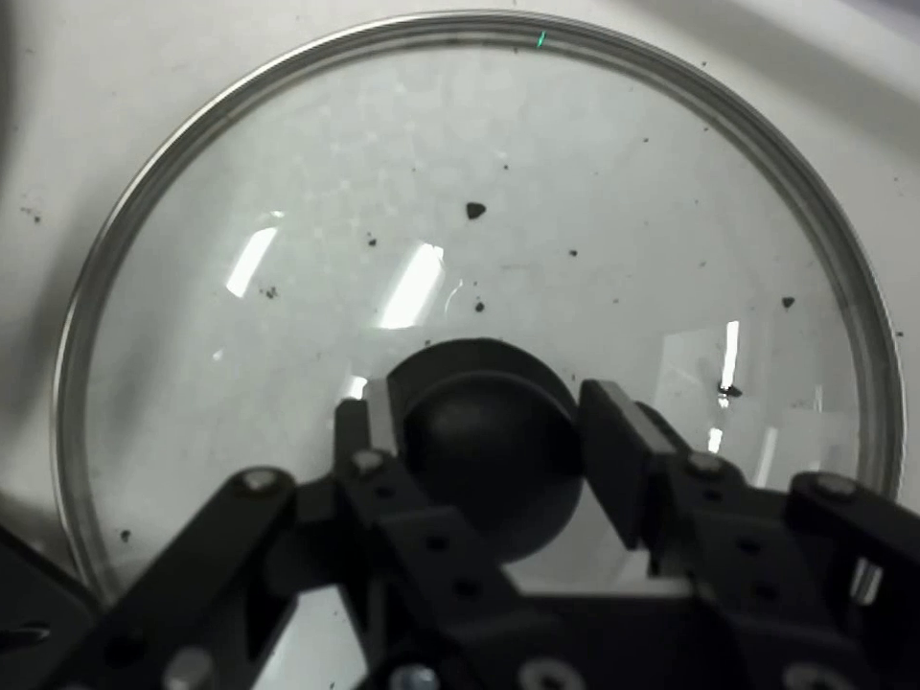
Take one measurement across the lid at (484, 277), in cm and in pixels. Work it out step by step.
True size ~ 24.1 cm
Opposite edges: (63, 335), (850, 228)
Size in pixels = sqrt((850 - 63)**2 + (335 - 228)**2) = 794 px
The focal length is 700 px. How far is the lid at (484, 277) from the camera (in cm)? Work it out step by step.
Depth = focal length * true size / size in pixels = 700 * 24.1 / 794 = 21.2 cm
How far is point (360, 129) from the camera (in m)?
0.219
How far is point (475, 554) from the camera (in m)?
0.094
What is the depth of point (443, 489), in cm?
16.2
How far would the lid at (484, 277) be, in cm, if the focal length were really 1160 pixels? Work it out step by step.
Depth = focal length * true size / size in pixels = 1160 * 24.1 / 794 = 35.2 cm
